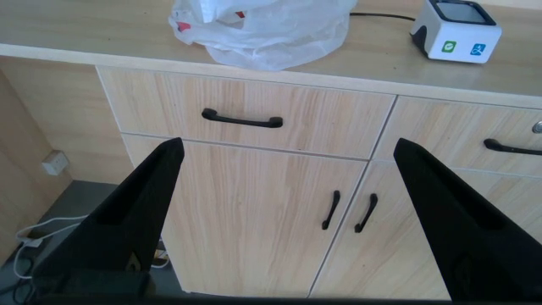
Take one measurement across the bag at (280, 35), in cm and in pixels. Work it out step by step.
True size ≈ 26.2 cm
Edges: (175, 35), (345, 35)
Size in pixels = 345 - 175 = 170 px
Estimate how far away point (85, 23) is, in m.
0.48
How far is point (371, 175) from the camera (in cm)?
52.7
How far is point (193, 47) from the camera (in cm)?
43.5
